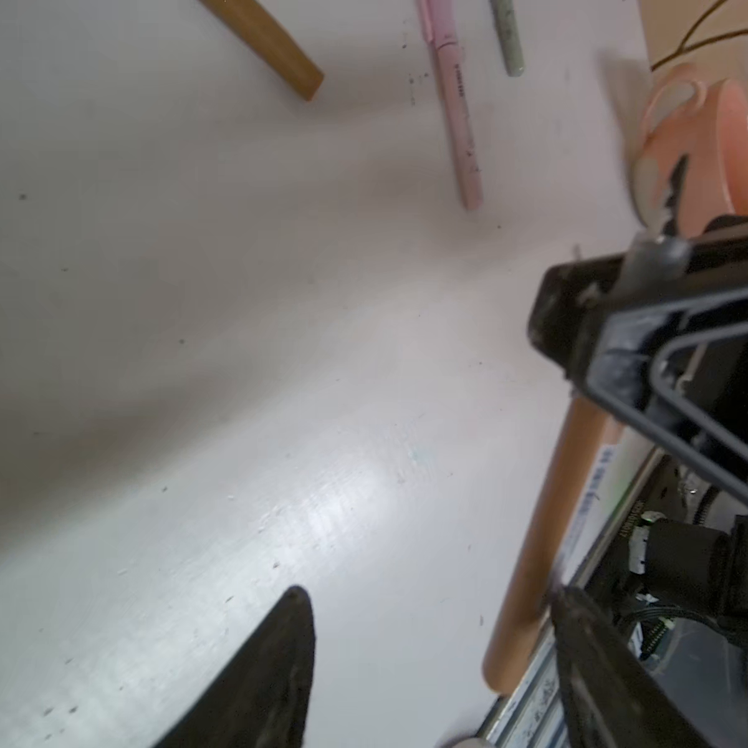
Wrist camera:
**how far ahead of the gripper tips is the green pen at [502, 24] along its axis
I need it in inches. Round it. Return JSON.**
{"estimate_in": 11}

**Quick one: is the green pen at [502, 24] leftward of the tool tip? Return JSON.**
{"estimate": false}

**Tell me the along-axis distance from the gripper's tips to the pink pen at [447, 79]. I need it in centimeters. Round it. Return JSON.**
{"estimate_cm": 21}

